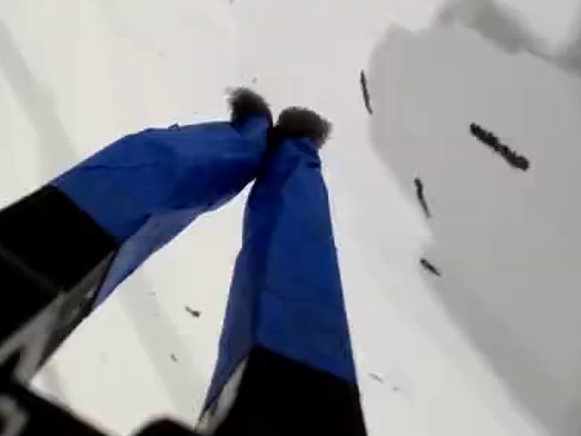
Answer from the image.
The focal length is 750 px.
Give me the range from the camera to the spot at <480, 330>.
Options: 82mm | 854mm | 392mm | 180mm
180mm
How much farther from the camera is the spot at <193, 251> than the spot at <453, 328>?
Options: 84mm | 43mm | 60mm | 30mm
84mm
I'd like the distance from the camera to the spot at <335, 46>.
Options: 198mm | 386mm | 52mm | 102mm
198mm
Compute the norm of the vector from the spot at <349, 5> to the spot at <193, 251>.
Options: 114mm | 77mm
114mm
